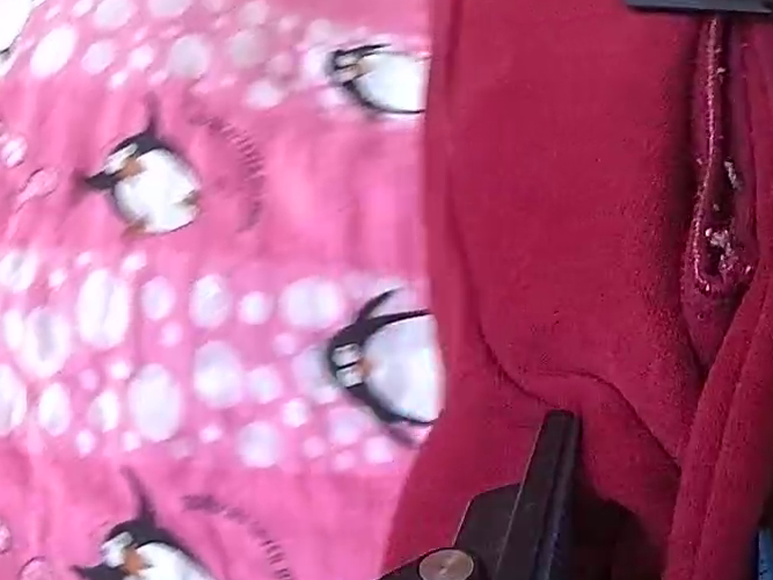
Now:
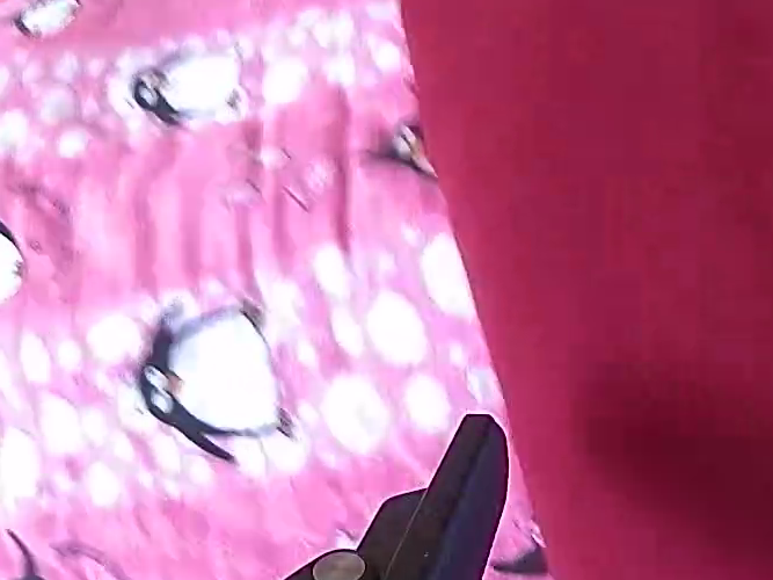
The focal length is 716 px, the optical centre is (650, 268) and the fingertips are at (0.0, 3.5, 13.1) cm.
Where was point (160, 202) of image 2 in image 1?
[370, 186]
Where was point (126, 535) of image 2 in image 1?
[280, 499]
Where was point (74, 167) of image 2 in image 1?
[269, 120]
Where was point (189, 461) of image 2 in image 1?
[368, 440]
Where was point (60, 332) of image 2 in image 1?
[250, 283]
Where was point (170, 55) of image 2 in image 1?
[369, 42]
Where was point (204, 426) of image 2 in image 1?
[393, 411]
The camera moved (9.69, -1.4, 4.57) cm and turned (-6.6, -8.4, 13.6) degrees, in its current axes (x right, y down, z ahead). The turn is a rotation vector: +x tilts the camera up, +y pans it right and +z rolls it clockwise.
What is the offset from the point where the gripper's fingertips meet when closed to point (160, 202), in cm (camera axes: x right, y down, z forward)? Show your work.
In image 1: (370, 186)
Lens distortion: too large to triangulate
Depth by eye ≈ 20.4 cm
Right of the camera ≈ -16.9 cm
Down from the camera ≈ -2.3 cm
Offset = (right, down, depth) - fingertips = (-16.9, -2.3, 20.4) - (0.0, 3.5, 13.1) = (-16.9, -5.8, 7.3) cm
Is that point where the fingertips would close? no
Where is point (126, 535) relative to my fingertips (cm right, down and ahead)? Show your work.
In image 1: (280, 499)
Lens distortion: too large to triangulate
Depth by eye ≈ 16.8 cm
Right of the camera ≈ -16.4 cm
Down from the camera ≈ 8.4 cm
Offset = (right, down, depth) - fingertips = (-16.4, 8.4, 16.8) - (0.0, 3.5, 13.1) = (-16.4, 4.9, 3.7) cm
Is that point where the fingertips would close? no
